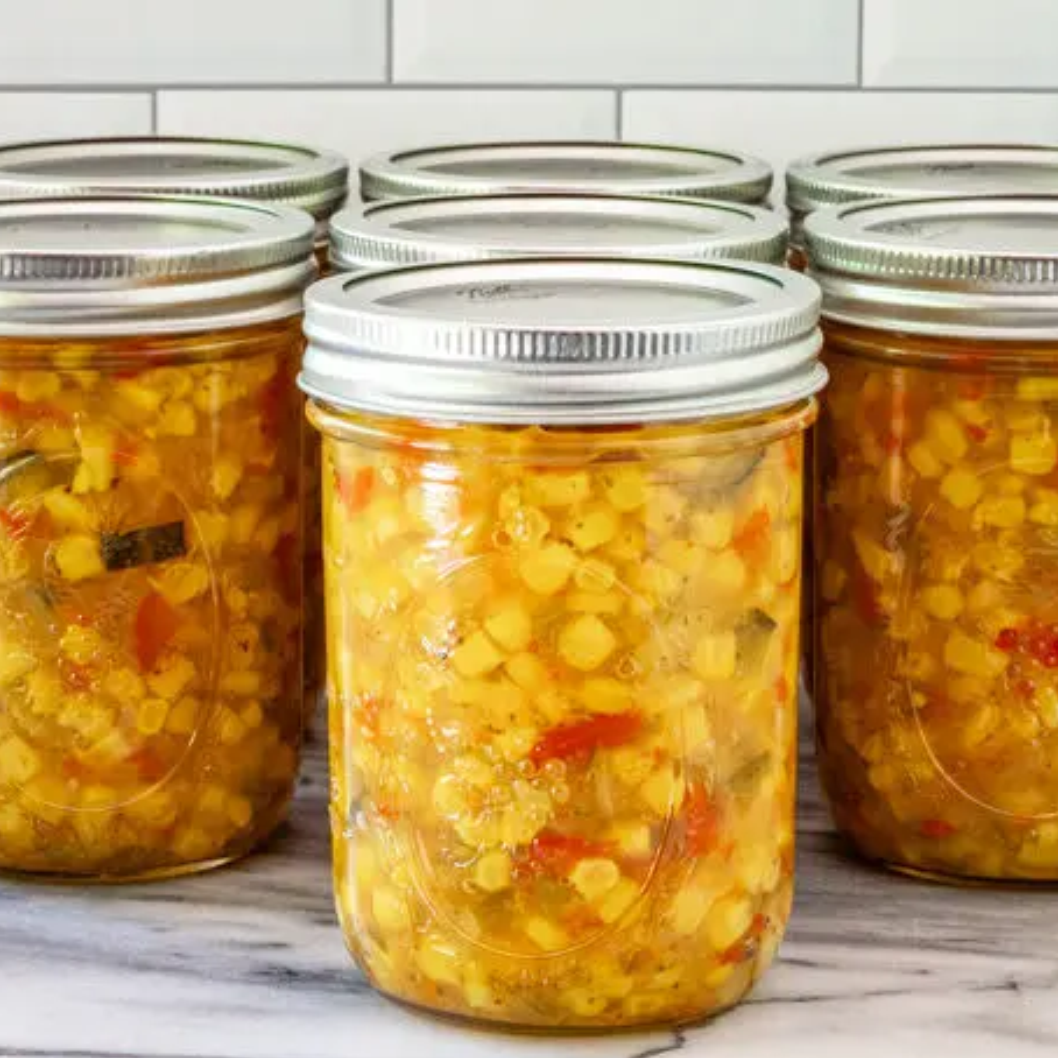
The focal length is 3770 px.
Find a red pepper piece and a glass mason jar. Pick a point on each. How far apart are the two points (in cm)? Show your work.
Red pepper piece: pixel (586, 737), depth ≈ 65.1 cm
Glass mason jar: pixel (562, 630), depth ≈ 64.6 cm
Gap in the image plane ≈ 1.9 cm
Depth gap = 65.1 − 64.6 = 0.5 cm
Total distance = √(gap in the image plane² + depth gap²) = √(1.9² + 0.5²) = 2.0 cm
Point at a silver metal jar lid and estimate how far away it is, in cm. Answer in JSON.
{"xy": [562, 341], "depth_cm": 63.7}
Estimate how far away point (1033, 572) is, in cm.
71.3
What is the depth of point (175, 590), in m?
0.721
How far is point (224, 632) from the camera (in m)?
0.731
